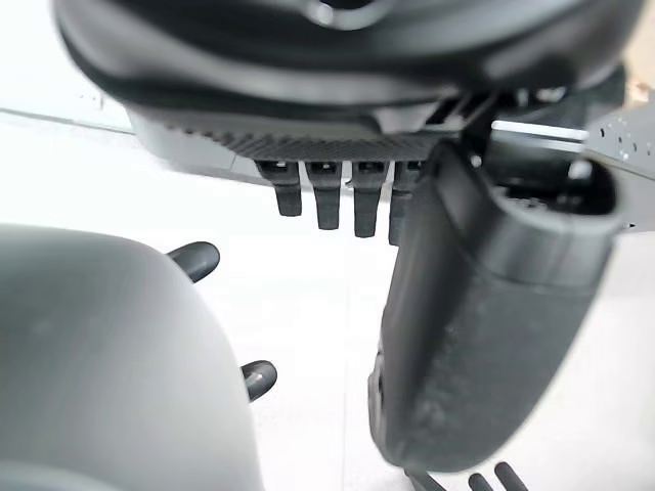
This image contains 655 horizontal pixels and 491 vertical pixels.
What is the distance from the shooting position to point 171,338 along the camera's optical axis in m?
0.104

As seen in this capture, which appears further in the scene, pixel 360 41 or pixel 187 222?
pixel 187 222

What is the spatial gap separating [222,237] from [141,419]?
52.4 centimetres

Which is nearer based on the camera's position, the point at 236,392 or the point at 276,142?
the point at 276,142

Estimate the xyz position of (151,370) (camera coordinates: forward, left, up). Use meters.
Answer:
(0.090, 0.055, -0.033)

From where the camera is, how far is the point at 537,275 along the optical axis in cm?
4.9

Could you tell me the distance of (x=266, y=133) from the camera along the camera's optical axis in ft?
0.208

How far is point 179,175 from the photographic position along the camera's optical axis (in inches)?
21.36

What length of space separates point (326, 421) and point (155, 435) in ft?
2.070

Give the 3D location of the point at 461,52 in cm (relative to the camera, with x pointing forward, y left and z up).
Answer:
(4.3, -1.6, 2.8)

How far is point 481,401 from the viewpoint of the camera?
63mm

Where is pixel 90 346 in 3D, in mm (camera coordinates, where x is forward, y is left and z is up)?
(79, 64, -23)

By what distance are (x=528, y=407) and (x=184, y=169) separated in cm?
60.4

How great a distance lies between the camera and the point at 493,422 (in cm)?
6.5

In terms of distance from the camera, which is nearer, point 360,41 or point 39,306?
point 360,41

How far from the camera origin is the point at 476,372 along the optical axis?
0.197 ft

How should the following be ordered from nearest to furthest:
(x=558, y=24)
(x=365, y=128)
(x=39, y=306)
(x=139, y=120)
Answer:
1. (x=558, y=24)
2. (x=365, y=128)
3. (x=39, y=306)
4. (x=139, y=120)

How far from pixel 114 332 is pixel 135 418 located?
0.024 metres

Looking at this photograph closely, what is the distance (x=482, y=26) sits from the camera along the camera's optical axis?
0.041 metres

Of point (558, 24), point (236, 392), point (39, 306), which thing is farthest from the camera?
point (236, 392)

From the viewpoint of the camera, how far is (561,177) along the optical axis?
0.170ft

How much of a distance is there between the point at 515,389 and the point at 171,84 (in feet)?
0.267

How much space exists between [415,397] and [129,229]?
0.583m
